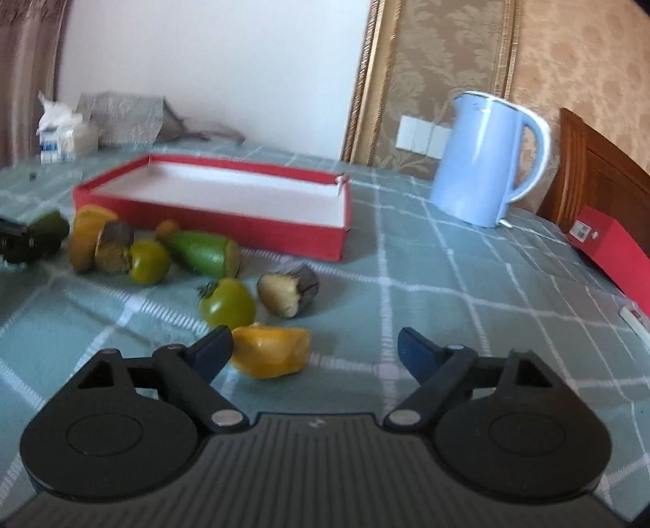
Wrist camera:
The range offset of the spot at <263, 53> beyond the spot at <476, 76> is 118 millimeters.
The spot at <358, 342> has a depth from the camera of 203 millimeters.
Between the spot at <244, 398> and the spot at <358, 342>, the distance is 88 millimeters.
